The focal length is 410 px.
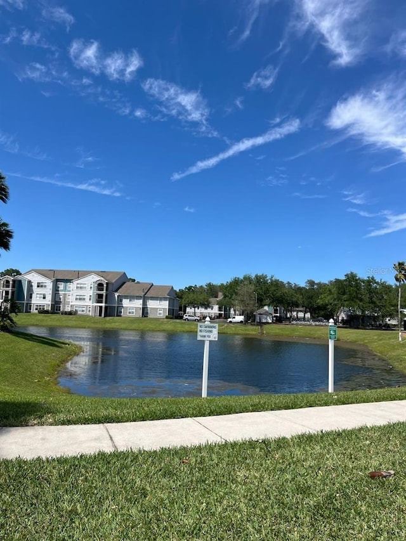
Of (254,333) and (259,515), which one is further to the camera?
(254,333)

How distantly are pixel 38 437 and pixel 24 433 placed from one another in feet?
0.91

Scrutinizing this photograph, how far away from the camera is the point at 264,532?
3.14m

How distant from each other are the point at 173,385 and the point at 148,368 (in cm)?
482

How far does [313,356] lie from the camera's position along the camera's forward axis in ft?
107

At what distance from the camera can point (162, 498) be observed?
3.66 m

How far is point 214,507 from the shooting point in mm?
3498

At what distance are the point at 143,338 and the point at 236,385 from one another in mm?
28882

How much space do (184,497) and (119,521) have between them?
0.67m

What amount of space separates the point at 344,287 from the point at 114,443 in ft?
238

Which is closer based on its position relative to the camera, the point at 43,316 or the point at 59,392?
the point at 59,392

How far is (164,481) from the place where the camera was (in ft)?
13.2

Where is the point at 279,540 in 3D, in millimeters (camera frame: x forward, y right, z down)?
(3051, 568, 2003)

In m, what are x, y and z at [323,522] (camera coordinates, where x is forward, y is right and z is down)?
(3.34, 0.98, 2.05)

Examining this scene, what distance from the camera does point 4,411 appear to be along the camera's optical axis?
6.70 metres

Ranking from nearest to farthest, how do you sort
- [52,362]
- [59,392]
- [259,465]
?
[259,465] → [59,392] → [52,362]

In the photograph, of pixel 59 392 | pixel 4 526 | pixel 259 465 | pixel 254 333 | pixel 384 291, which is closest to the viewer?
pixel 4 526

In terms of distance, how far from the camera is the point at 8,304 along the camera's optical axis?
2753 centimetres

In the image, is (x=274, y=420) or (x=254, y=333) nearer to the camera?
(x=274, y=420)

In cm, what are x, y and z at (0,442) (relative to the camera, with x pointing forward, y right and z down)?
(516, -254, 216)

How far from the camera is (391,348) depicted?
37.7 meters

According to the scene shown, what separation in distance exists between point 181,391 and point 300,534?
13325mm

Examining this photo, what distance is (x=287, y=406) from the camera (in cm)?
832
